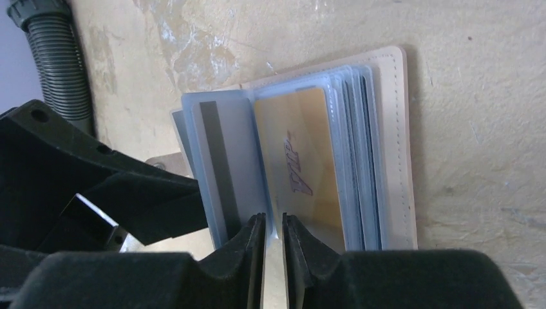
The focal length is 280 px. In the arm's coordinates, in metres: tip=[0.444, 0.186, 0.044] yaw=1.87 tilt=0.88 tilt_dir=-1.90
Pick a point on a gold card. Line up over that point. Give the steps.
Gold card: pixel (290, 114)
Going straight down, the gripper lands at: (287, 201)
Error right in the picture ≈ 0.003 m
Error up in the picture ≈ 0.049 m
Picture right, in the arm's axes = (cos(yaw), sin(yaw)) = (cos(1.87), sin(1.87)) = (-0.295, 0.956)
Picture up, in the arm's axes = (-sin(yaw), cos(yaw)) = (-0.956, -0.295)
Move = error right × picture right + error up × picture up = 0.003 × (-0.295, 0.956) + 0.049 × (-0.956, -0.295) = (-0.048, -0.012) m
New position = tip + move = (0.444, 0.186) + (-0.048, -0.012) = (0.396, 0.174) m
Distance to move = √((-0.048)² + (-0.012)²) = 0.049 m
Lined up already (within 0.02 m)? 0.049 ≥ 0.02, so no
